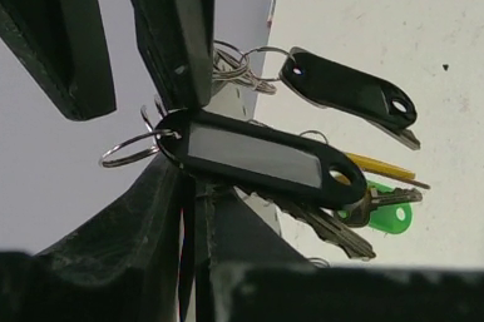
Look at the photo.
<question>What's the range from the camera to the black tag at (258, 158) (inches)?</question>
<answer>4.7 inches</answer>
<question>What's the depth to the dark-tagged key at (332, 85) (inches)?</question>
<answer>6.9 inches</answer>
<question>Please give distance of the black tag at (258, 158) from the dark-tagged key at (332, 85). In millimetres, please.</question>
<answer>66 millimetres</answer>
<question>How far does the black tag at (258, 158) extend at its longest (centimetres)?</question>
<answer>4.5 centimetres</answer>
